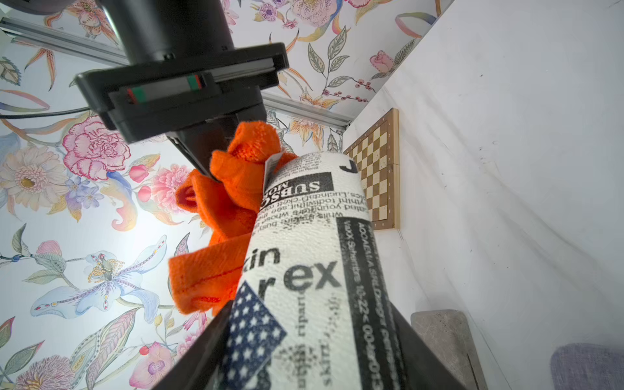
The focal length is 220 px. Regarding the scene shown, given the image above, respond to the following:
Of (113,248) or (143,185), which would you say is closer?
(113,248)

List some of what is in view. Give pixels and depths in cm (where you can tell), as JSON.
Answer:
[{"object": "case", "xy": [314, 270], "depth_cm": 7.0}, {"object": "cloth", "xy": [233, 202]}]

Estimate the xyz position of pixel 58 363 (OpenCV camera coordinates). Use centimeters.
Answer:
(-52.3, 33.9, 45.6)

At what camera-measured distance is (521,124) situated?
246mm

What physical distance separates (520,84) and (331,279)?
1.098ft

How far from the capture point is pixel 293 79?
66.1cm

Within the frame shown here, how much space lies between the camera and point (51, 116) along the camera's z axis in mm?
553

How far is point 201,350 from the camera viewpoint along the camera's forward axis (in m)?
0.06

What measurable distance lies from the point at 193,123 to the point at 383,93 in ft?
1.70

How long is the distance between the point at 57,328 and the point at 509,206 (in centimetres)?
83.7

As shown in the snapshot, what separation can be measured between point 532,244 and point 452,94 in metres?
0.23

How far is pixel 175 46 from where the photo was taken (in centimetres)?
11.4

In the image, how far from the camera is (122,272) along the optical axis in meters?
0.53

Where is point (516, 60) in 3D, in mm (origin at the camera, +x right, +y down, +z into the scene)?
(249, -145, 262)

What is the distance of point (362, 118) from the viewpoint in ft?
2.04

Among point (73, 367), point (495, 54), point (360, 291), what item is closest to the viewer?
point (360, 291)

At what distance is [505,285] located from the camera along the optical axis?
9.33 inches

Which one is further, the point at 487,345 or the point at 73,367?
the point at 73,367
